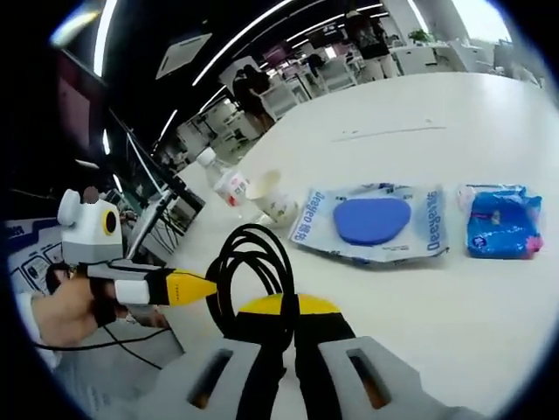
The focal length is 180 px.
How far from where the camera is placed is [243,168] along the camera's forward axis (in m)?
0.67

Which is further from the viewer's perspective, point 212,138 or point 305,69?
point 212,138

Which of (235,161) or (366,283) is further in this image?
(235,161)

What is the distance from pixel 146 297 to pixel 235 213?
36.2cm

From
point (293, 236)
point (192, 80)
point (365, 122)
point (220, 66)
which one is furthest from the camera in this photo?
point (220, 66)

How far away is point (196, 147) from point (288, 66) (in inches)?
149.67

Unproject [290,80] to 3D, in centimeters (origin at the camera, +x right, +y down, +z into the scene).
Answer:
(4.5, -248.0, 277.3)

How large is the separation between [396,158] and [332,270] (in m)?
0.23

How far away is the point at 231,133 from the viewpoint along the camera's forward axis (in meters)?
4.36

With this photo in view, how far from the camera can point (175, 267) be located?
1.536 feet

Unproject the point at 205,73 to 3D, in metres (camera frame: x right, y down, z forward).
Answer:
(-2.435, -4.132, 3.877)

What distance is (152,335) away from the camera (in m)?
0.26

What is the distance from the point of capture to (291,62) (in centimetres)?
254.5

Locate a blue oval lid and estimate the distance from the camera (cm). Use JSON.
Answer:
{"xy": [374, 222], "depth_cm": 21.6}

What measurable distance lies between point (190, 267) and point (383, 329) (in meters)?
0.44

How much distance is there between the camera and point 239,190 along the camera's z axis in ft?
1.04

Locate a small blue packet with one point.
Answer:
[498,221]

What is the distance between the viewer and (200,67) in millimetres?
3287

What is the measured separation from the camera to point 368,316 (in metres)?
0.16
